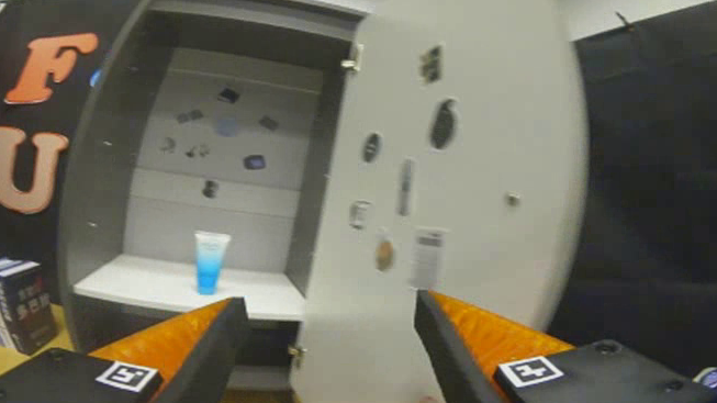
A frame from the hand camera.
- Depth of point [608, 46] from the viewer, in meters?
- 1.00 m
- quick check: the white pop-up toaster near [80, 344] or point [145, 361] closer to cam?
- I'd need a view that shows the white pop-up toaster, and this one doesn't.
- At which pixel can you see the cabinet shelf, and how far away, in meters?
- [136, 282], 0.52 m
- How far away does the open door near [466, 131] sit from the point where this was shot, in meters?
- 0.32 m
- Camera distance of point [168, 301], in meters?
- 0.48 m
